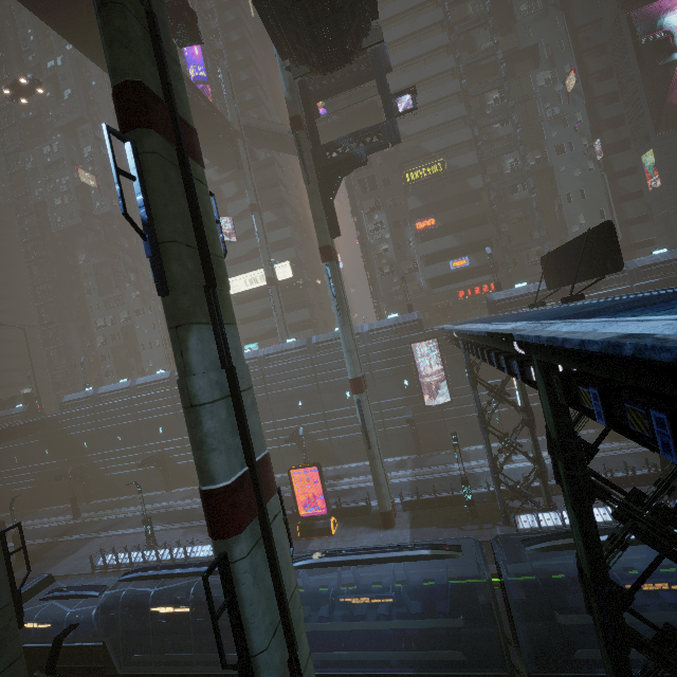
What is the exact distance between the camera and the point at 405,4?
42000mm

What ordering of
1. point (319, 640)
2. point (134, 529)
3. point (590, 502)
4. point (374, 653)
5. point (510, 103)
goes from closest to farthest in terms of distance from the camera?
point (590, 502) → point (374, 653) → point (319, 640) → point (134, 529) → point (510, 103)

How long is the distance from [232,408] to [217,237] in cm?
460

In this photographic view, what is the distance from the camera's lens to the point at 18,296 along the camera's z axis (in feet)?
240

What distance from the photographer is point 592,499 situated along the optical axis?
670 centimetres

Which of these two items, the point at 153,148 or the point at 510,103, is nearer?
the point at 153,148

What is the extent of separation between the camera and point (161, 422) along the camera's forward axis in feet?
135

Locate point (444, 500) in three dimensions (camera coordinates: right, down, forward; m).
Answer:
(7.35, 11.23, 23.41)

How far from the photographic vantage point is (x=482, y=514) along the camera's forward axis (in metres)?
21.5

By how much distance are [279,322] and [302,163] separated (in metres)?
20.3

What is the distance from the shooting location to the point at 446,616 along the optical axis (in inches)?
433

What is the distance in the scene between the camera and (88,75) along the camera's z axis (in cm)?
5853

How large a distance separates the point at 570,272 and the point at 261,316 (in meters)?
41.6

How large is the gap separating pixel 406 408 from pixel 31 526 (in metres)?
45.5

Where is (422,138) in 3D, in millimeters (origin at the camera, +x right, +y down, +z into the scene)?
(10543, -25131, 42438)

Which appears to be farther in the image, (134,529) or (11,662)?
(134,529)

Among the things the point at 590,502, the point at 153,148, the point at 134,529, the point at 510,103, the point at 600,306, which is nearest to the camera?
the point at 590,502

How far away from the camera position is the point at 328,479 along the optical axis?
32938mm

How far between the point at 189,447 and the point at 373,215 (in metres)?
37.3

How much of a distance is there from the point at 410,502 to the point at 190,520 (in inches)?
800

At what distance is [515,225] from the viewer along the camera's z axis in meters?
44.2

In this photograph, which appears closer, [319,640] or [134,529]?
[319,640]

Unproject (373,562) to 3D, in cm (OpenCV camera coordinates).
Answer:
(124, 781, 1181)
